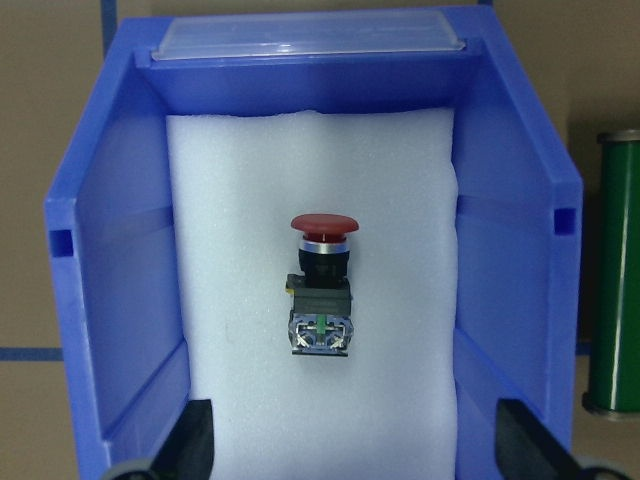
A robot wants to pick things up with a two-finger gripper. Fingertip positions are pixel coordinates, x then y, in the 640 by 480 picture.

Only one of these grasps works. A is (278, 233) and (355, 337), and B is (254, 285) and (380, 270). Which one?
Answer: B

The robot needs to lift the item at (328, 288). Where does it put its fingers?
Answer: [[268, 280], [365, 281]]

